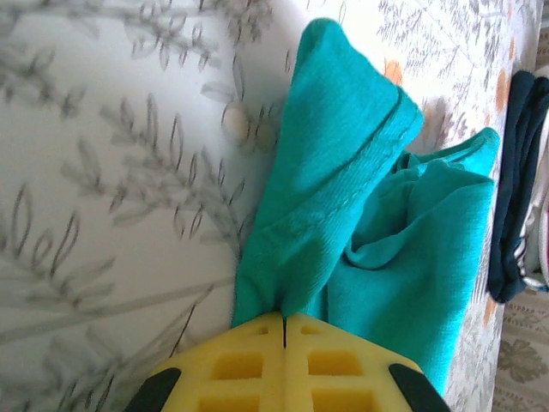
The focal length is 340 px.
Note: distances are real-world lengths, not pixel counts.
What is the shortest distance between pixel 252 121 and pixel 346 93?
0.026 metres

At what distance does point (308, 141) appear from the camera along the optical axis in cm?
6.8

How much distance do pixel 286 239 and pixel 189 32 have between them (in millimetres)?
48

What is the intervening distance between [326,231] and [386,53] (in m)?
0.095

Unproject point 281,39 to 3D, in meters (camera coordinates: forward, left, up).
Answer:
(0.088, -0.001, 0.044)

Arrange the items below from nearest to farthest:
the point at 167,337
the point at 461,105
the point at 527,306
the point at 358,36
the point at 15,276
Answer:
1. the point at 15,276
2. the point at 167,337
3. the point at 358,36
4. the point at 461,105
5. the point at 527,306

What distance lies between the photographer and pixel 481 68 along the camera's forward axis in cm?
24.6

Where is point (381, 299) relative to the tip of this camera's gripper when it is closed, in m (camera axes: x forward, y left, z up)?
(0.002, -0.028, 0.008)

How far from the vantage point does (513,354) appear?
512mm

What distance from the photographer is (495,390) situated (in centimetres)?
52.7

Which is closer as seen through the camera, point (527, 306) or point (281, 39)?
point (281, 39)

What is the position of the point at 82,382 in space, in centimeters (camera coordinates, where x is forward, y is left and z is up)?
(6.0, 3.5, -3.2)

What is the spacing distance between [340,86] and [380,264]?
5.5 centimetres

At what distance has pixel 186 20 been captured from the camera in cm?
6.8

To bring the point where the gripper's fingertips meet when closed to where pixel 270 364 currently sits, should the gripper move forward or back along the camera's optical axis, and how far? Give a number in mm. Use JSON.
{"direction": "back", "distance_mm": 28}

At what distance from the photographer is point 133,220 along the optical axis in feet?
0.209

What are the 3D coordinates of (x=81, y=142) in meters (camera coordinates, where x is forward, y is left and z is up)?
(0.056, 0.033, 0.011)

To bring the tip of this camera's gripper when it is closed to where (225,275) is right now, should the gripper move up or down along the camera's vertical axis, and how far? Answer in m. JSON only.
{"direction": "up", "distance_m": 0.017}

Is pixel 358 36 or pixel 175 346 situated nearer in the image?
pixel 175 346

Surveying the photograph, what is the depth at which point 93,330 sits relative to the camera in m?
0.060

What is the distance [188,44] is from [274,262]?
1.98 inches

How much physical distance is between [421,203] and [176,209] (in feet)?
0.232

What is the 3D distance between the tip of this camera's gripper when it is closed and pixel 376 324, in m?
0.027

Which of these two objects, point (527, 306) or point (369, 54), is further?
point (527, 306)

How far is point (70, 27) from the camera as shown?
53 millimetres

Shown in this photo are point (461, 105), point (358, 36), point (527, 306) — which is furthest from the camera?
point (527, 306)

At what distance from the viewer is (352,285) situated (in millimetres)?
96
